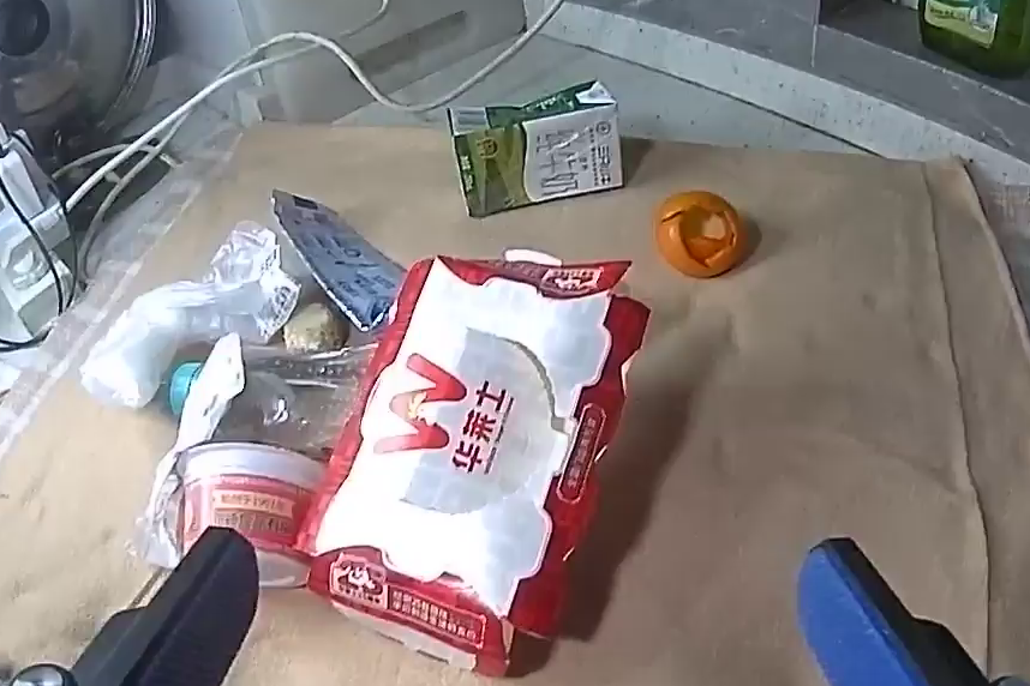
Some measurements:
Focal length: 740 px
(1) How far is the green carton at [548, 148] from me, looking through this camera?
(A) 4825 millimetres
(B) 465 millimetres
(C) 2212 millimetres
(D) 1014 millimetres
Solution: (B) 465 millimetres
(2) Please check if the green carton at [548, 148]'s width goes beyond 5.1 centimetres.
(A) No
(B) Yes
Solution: (B) Yes
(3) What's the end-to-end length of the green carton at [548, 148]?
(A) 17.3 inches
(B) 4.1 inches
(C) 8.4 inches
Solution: (B) 4.1 inches
